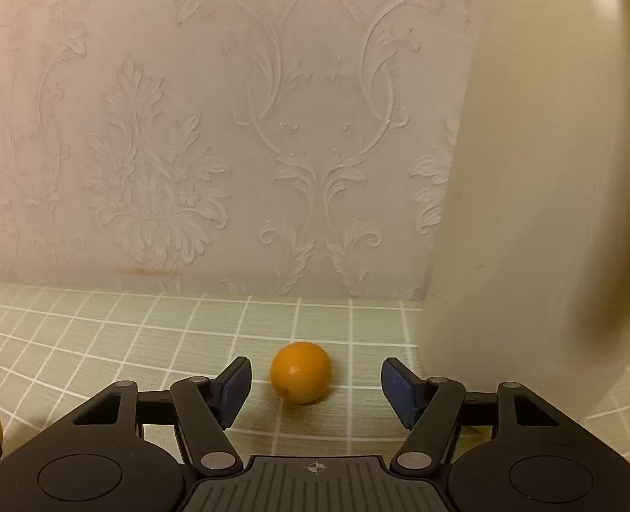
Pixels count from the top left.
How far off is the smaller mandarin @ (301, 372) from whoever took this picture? Around 15.6 cm.
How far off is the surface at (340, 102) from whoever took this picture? Around 19.5 cm.
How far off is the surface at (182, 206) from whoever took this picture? Around 23.9 cm.
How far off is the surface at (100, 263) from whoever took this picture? Around 27.1 cm.
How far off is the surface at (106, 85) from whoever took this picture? Around 19.0 cm.
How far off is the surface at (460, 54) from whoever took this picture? Around 16.8 cm.
